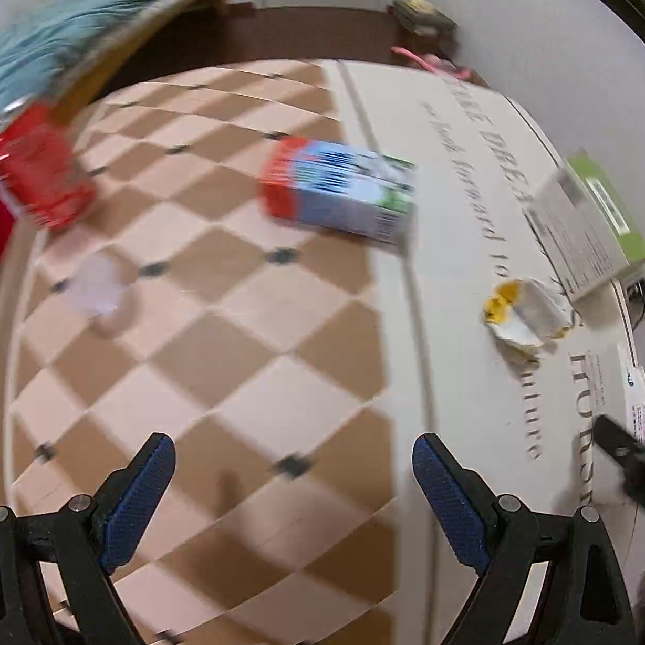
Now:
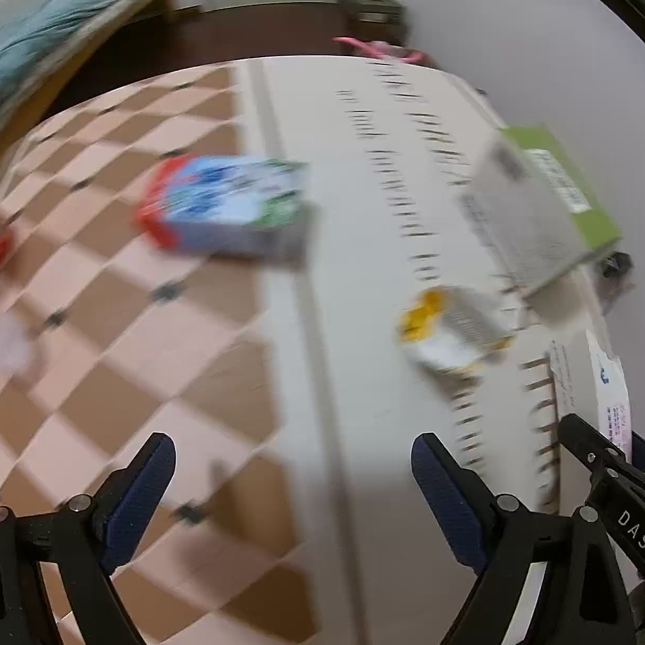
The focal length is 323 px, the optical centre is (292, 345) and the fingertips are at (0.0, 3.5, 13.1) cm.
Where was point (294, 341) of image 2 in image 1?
[399, 313]
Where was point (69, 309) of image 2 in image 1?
[170, 261]
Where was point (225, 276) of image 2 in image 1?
[338, 249]
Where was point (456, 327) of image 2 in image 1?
[523, 317]
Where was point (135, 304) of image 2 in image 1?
[247, 263]
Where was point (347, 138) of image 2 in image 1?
[434, 147]
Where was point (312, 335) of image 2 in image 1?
[414, 309]
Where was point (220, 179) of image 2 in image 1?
[342, 163]
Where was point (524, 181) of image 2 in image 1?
[581, 203]
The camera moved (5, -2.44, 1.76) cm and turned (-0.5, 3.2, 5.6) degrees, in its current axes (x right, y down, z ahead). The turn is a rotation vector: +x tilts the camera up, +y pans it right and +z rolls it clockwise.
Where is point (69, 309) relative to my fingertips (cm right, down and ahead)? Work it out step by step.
In image 1: (170, 261)
Lens distortion: too large to triangulate
Depth by eye: about 17.3 cm
Right of the camera: about -14.6 cm
Down from the camera: about -2.3 cm
Offset = (right, down, depth) - fingertips = (-14.6, -2.3, 17.3) - (0.0, 3.5, 13.1) = (-14.6, -5.8, 4.2) cm
If I closed now, would that point be between the fingertips? no
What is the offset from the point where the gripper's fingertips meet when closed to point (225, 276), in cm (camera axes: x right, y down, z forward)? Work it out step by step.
In image 1: (338, 249)
Lens distortion: small
Corrected for the turn = (338, 249) rotated by (0.5, -3.2, -5.6) degrees = (310, 243)
Parallax in x = 310 - 225 = 85 px
Pixels from centre = 310 - 292 = 18 px
Depth = (focal length * move right - pixels from centre * move ahead) / parallax = (323 * 5 - 18 * 1.76) / 85 = (1615 - 31.68) / 85 = 1583.32 / 85 = 18.6 cm
Right of the camera: about -4.0 cm
Down from the camera: about -4.1 cm
Offset = (right, down, depth) - fingertips = (-4.0, -4.1, 18.6) - (0.0, 3.5, 13.1) = (-4.0, -7.6, 5.5) cm
If I closed now, would that point be between the fingertips? no
